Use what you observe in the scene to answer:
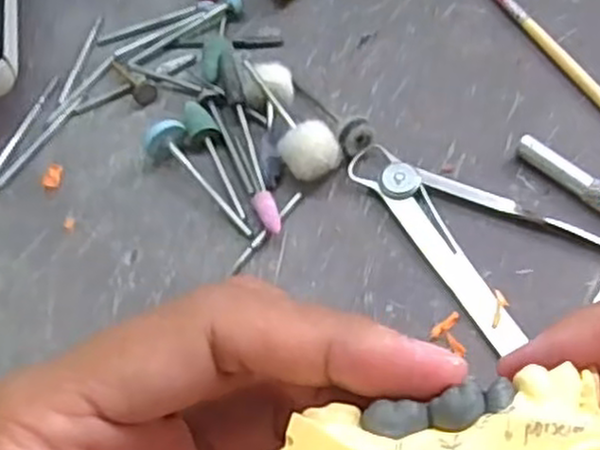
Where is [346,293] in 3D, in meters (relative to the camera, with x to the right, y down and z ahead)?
(0.015, 0.021, 0.232)

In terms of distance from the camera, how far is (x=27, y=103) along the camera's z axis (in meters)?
0.284

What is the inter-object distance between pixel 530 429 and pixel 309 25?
0.203m

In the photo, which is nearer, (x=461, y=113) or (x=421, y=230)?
(x=421, y=230)

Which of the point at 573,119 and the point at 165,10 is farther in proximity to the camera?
the point at 165,10

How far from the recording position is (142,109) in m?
0.279

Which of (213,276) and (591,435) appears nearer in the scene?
(591,435)

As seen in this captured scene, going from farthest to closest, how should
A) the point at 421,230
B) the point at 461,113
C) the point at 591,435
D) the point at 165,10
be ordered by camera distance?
the point at 165,10 > the point at 461,113 > the point at 421,230 > the point at 591,435

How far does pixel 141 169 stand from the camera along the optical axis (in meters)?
0.267

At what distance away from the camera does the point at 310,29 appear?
0.289m

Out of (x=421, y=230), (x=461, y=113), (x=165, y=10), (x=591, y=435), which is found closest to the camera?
(x=591, y=435)

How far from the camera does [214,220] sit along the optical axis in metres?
0.253

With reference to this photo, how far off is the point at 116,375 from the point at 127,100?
0.164 meters

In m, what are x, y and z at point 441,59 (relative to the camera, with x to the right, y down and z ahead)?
(0.053, -0.061, 0.276)

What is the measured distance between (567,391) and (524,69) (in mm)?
166

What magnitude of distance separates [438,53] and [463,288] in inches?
3.90

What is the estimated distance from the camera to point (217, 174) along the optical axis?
0.258 m

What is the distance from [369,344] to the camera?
0.129 metres

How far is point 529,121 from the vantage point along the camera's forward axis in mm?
255

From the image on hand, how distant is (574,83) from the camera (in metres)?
0.258

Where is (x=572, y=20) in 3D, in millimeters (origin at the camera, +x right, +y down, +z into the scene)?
(103, -79, 276)

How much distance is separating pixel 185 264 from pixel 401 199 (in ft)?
0.230

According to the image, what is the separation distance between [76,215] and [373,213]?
0.094 metres
